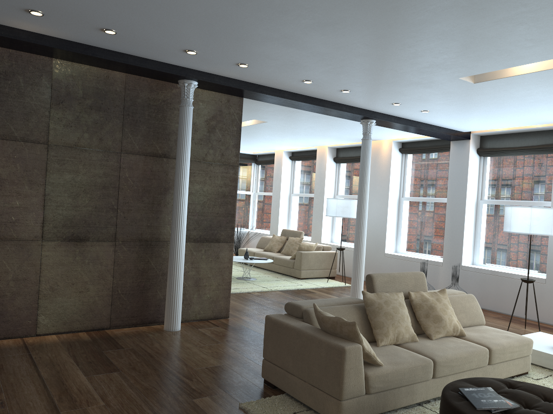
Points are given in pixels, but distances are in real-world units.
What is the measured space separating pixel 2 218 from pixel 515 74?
535 cm

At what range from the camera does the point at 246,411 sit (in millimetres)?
3519

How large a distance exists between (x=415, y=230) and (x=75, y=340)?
271 inches

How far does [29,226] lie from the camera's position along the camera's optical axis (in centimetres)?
490

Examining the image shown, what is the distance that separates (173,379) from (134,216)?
84.1 inches

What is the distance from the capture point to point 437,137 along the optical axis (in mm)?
8384

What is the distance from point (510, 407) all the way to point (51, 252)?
173 inches

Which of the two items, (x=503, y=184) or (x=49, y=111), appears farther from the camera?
(x=503, y=184)

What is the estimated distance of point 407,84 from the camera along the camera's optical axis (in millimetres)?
5457

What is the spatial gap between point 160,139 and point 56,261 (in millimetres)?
1771

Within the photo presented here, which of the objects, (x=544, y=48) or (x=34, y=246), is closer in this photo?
(x=544, y=48)

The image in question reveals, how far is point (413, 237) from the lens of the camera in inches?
383

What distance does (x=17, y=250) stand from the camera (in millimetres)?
4850

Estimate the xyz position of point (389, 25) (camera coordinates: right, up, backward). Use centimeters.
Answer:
(88, 142, -374)

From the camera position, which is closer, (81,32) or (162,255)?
(81,32)

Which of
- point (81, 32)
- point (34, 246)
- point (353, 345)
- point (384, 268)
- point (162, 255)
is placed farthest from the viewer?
point (384, 268)

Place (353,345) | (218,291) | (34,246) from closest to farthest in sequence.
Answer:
(353,345) < (34,246) < (218,291)

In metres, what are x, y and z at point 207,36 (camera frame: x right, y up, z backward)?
(-0.62, 1.52, -4.29)

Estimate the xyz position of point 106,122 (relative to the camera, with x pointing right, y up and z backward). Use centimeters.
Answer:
(-188, 93, -529)

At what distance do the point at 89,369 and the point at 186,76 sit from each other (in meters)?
3.16

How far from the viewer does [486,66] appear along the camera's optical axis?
461cm

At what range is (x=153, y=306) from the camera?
5.69m

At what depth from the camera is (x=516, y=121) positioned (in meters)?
7.11
